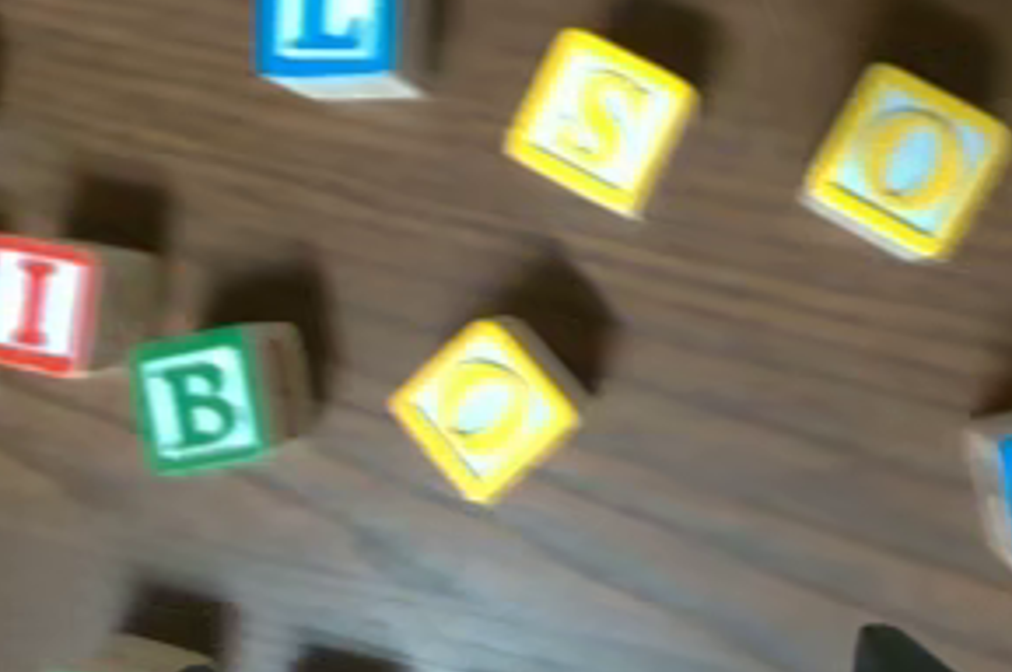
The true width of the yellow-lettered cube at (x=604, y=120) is 1.2 inches.
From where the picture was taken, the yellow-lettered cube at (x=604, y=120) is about 9.3 inches away.
